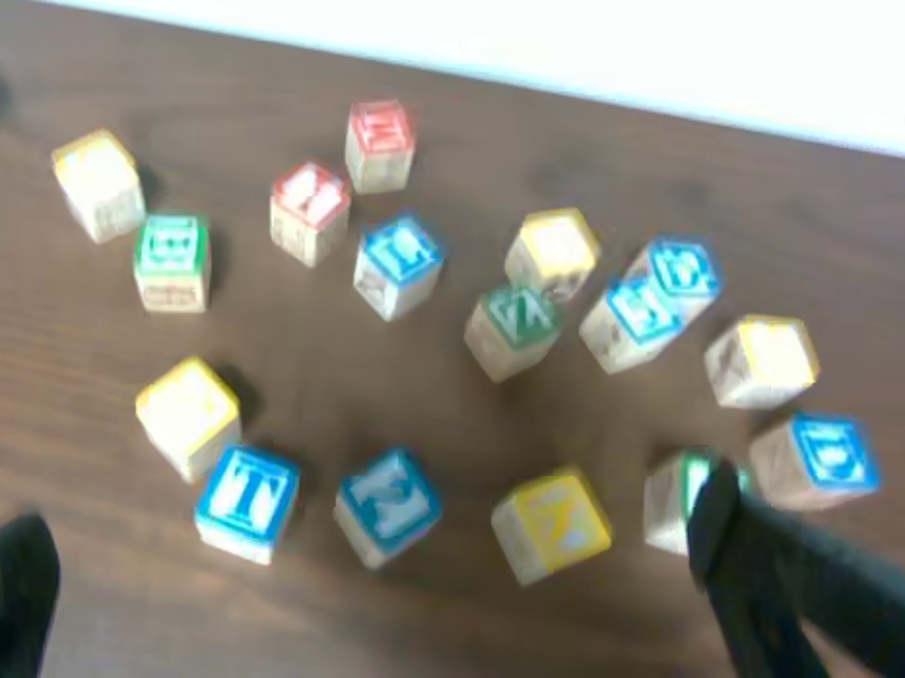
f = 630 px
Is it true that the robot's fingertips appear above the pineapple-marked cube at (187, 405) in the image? no
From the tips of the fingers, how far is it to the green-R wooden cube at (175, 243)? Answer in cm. 22.1 centimeters
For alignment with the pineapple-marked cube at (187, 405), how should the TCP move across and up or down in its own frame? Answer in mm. 69 millimeters left, 60 millimeters down
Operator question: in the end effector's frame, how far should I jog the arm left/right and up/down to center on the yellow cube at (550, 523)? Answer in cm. 7.1 centimeters right, 9.6 centimeters down
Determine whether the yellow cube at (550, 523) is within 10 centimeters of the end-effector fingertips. no
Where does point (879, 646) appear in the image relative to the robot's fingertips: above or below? below
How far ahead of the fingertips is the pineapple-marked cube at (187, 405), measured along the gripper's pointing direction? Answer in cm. 14.0 centimeters
